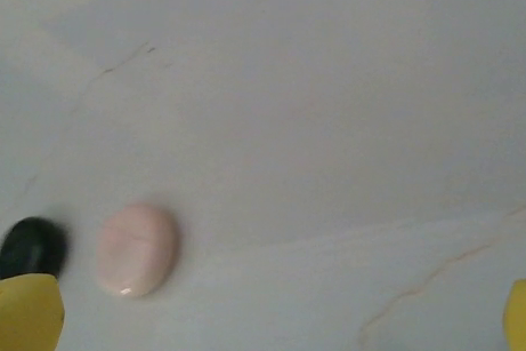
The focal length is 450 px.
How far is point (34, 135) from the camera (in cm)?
34.7
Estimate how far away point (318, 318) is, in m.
0.195
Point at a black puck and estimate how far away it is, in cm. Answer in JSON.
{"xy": [31, 247], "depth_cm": 27.1}
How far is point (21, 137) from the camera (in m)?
0.355
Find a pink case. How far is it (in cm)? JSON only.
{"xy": [138, 249], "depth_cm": 22.9}
